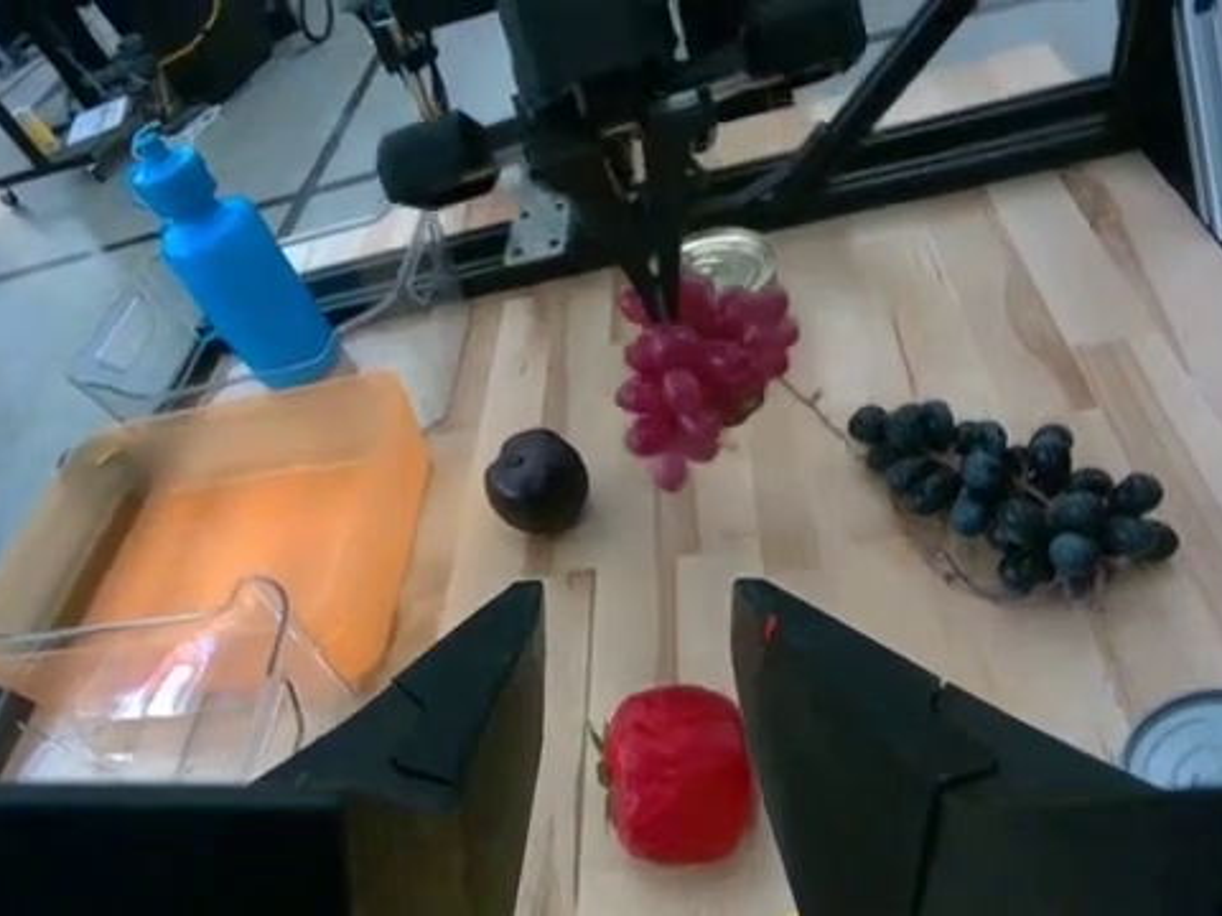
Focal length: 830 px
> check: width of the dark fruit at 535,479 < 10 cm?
yes
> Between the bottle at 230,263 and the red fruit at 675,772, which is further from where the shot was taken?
the bottle
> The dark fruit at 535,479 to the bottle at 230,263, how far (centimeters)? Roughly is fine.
29 cm
